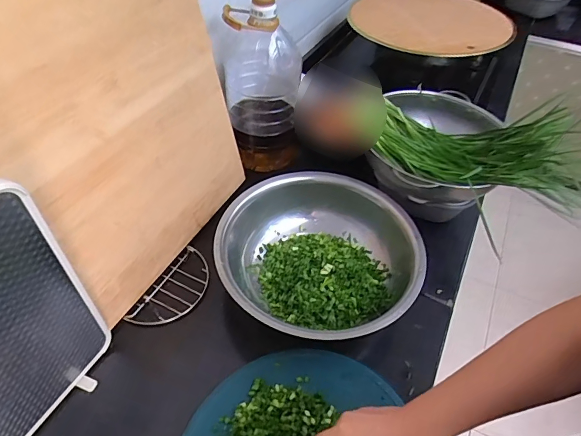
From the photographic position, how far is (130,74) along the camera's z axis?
0.580 metres

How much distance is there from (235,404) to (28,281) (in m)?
0.323

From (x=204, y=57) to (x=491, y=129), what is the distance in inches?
23.44

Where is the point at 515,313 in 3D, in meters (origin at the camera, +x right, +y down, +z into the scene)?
(0.899, 0.380, 1.618)

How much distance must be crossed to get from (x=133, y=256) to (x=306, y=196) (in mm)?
334

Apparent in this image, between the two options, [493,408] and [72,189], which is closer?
[493,408]

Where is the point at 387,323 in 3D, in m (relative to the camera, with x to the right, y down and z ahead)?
(0.141, 0.153, 0.585)

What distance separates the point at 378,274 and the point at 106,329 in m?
0.463

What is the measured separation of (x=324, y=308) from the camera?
2.218 ft

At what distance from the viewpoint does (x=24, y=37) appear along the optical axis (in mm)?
450

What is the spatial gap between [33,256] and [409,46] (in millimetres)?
969

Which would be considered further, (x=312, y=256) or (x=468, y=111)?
(x=468, y=111)

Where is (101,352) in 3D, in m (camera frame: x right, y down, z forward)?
(-0.291, 0.206, 0.621)

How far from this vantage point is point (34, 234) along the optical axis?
0.431m

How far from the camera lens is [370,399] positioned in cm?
60.1

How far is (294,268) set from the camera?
714 mm

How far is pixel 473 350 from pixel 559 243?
0.725m

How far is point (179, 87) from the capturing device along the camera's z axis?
665 millimetres

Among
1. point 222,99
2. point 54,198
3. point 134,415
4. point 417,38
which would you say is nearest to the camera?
point 54,198

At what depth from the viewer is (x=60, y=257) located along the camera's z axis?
478mm

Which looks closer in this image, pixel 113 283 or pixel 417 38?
pixel 113 283

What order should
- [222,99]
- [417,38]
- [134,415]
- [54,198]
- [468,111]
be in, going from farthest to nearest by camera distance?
[417,38]
[468,111]
[222,99]
[134,415]
[54,198]

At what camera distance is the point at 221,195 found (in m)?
0.824
